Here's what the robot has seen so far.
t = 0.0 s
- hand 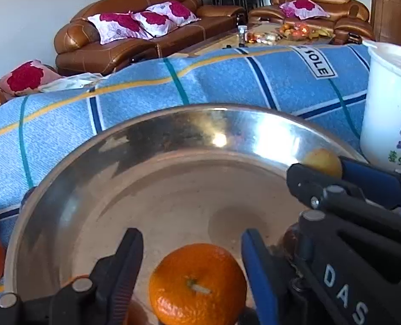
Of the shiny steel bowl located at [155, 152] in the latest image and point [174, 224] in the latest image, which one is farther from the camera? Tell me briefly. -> The shiny steel bowl located at [155, 152] in the latest image is further.
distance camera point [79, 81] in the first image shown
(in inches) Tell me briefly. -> 50.4 inches, roughly.
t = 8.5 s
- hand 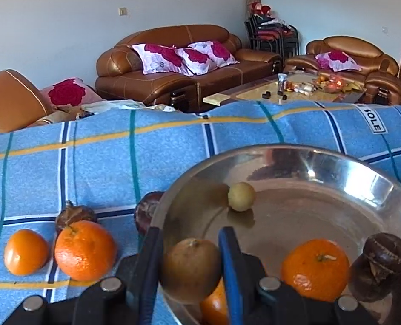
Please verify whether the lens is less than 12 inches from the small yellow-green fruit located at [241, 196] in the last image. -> Yes.
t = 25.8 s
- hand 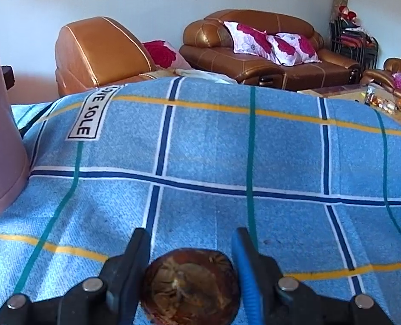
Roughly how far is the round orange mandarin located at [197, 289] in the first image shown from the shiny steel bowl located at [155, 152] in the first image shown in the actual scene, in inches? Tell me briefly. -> About 5.4 inches.
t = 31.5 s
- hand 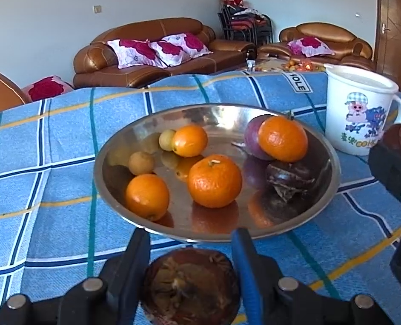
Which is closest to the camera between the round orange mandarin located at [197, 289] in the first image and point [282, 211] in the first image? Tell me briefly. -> The nearer one is the round orange mandarin located at [197, 289] in the first image.
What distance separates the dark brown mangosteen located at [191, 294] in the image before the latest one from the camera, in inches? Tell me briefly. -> Somewhere near 3.4 inches.
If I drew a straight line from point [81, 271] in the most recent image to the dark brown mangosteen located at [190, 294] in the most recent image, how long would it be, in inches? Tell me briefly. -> Around 4.9 inches.
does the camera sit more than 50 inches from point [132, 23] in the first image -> Yes.
